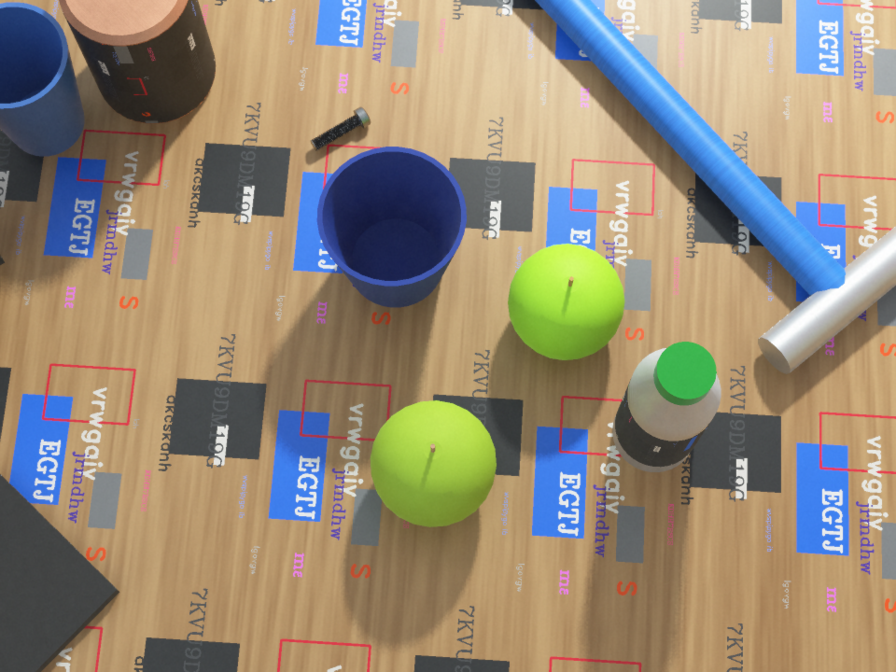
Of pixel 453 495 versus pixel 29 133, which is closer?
pixel 453 495

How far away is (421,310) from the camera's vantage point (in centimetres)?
93.3

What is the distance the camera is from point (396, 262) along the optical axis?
0.938 metres

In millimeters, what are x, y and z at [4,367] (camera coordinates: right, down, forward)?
(-261, 18, 923)

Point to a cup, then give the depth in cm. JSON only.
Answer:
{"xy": [392, 223], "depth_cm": 94.5}

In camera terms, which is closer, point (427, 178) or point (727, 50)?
point (427, 178)

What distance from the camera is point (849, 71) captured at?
98.0cm

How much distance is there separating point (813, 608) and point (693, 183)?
263 millimetres

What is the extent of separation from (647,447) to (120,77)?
367 millimetres

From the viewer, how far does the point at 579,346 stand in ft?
2.893

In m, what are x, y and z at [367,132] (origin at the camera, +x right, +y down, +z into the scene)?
(-0.050, -0.126, 0.968)

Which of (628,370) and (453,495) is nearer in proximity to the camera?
(453,495)

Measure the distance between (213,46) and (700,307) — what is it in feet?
1.127

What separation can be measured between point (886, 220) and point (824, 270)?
0.219 feet

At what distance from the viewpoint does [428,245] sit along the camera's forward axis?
0.941 meters

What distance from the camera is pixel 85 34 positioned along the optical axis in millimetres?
868

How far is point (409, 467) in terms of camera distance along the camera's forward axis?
0.842m

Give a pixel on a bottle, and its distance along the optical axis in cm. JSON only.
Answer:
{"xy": [666, 407], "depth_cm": 80.3}

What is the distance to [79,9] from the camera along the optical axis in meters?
0.869
